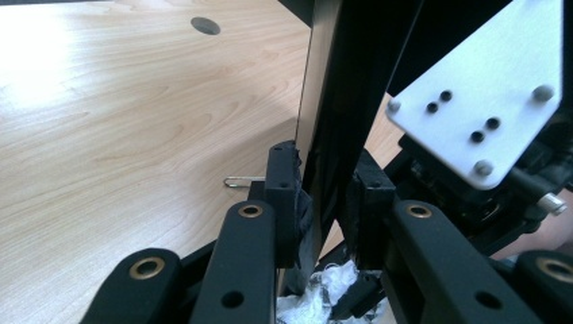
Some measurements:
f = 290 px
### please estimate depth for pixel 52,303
roughly 20.5 cm

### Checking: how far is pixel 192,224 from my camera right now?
roughly 27.8 cm

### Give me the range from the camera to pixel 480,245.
roughly 14.7 cm

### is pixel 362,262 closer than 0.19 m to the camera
yes

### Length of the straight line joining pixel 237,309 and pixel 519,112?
roughly 11.2 cm

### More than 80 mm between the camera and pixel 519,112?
yes

